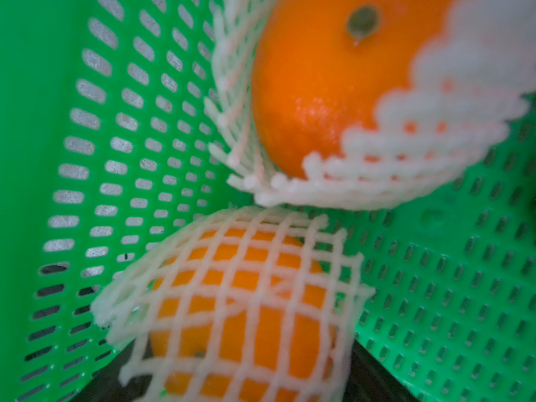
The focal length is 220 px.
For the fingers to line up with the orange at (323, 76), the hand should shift 20mm right.
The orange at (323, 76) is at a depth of 57mm.
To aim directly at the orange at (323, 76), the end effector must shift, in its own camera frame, up.
